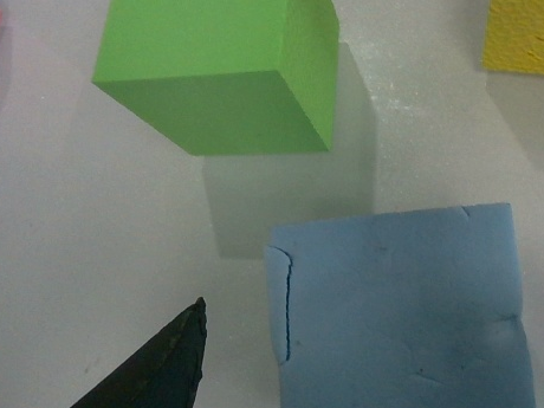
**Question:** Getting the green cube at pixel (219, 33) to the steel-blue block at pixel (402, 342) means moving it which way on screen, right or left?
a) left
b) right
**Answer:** b

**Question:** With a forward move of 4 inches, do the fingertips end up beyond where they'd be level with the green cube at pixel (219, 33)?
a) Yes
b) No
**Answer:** a

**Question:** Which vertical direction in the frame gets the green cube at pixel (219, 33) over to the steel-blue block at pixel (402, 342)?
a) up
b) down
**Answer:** b

